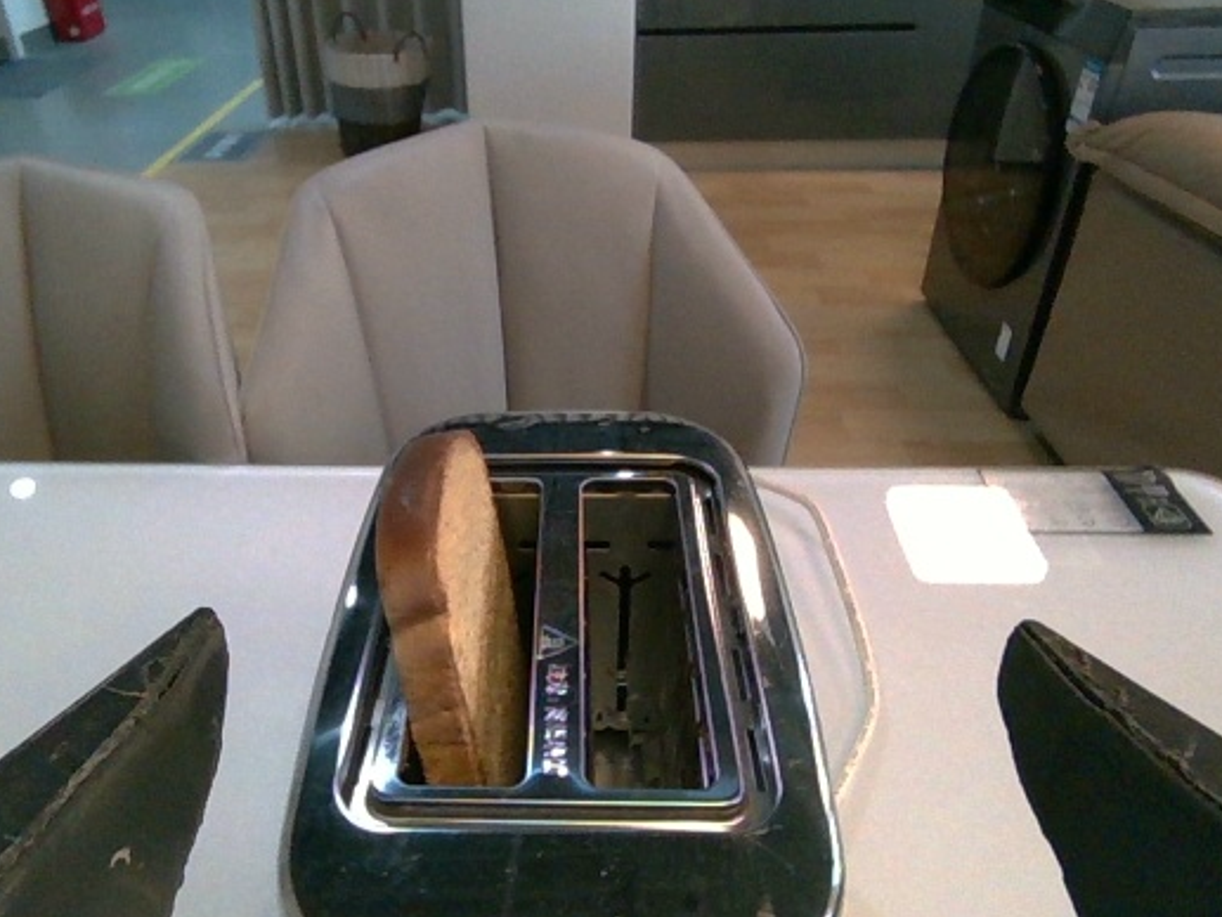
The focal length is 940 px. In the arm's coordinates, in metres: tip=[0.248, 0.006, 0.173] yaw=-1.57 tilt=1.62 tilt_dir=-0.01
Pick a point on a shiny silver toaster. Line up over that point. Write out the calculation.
Shiny silver toaster: pixel (566, 804)
Going straight down, the gripper lands: below the image
Error right in the image ~ -0.003 m
Error up in the image ~ 0.099 m
Image right, in the arm's axes = (cos(yaw), sin(yaw)) = (cos(-1.57), sin(-1.57)) = (0.001, -1.000)
Image up, in the arm's axes = (-sin(yaw), cos(yaw)) = (1.000, 0.001)
Move = error right * image right + error up * image up = -0.003 * (0.001, -1.000) + 0.099 * (1.000, 0.001) = (0.099, 0.003) m
Target = tip + move = (0.248, 0.006) + (0.099, 0.003) = (0.347, 0.009) m
Distance to move = sqrt(0.099**2 + 0.003**2) = 0.099 m
Lined up already (within 0.02 m)? 0.099 >= 0.02, so no
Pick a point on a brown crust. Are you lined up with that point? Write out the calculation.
Brown crust: pixel (440, 613)
Going straight down, the gripper lands: below the image
Error right in the image ~ -0.037 m
Error up in the image ~ 0.137 m
Image right, in the arm's axes = (cos(yaw), sin(yaw)) = (cos(-1.57), sin(-1.57)) = (0.001, -1.000)
Image up, in the arm's axes = (-sin(yaw), cos(yaw)) = (1.000, 0.001)
Move = error right * image right + error up * image up = -0.037 * (0.001, -1.000) + 0.137 * (1.000, 0.001) = (0.137, 0.037) m
Target = tip + move = (0.248, 0.006) + (0.137, 0.037) = (0.385, 0.043) m
Distance to move = sqrt(0.137**2 + 0.037**2) = 0.142 m
Lined up (within 0.02 m)? 0.142 >= 0.02, so no
